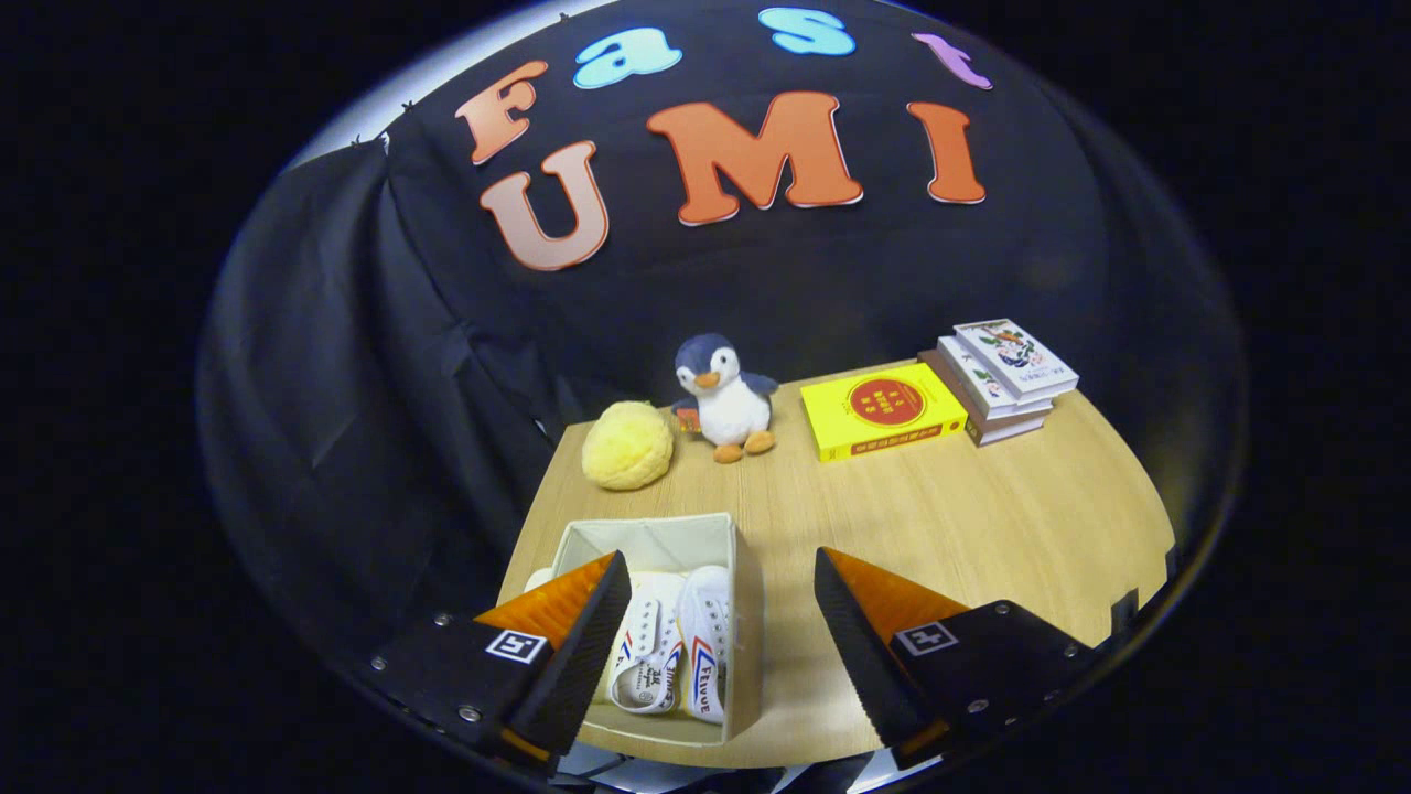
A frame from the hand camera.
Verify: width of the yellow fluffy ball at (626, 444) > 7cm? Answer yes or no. yes
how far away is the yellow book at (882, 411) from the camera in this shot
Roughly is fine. I'd estimate 55cm.
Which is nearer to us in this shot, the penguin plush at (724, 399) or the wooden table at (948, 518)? It looks like the wooden table is nearer.
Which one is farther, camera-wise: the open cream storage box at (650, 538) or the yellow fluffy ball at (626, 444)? My answer is the yellow fluffy ball.
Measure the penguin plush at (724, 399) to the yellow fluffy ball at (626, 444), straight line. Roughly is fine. I'd say 17cm.
